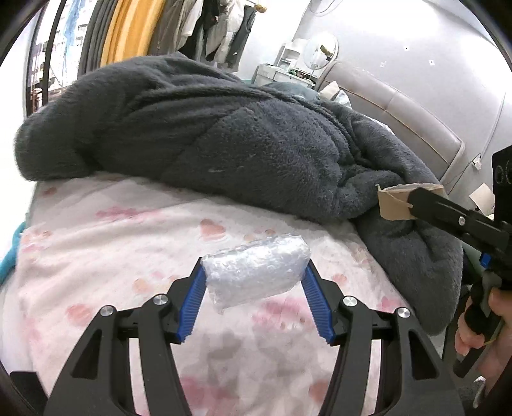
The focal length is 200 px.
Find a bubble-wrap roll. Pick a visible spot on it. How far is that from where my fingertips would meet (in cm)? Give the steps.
Where the fingertips would meet: pixel (254, 263), depth ≈ 13.1 cm
Bubble-wrap roll: pixel (256, 270), depth ≈ 10.1 cm
Forward = object depth - fingertip depth = 10.1 - 13.1 = -3.0 cm
Right of the fingertips ≈ 0.1 cm
Down from the fingertips ≈ -0.4 cm
Straight-line distance = √(forward² + right² + down²) = √((-3.0)² + 0.1² + (-0.4)²) = 3.0 cm
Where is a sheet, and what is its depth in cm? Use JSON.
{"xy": [104, 239], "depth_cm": 15.0}
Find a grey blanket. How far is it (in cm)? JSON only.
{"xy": [173, 120], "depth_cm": 20.6}
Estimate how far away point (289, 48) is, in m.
1.774
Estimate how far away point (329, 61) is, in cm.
152.3
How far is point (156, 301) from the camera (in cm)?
7.0
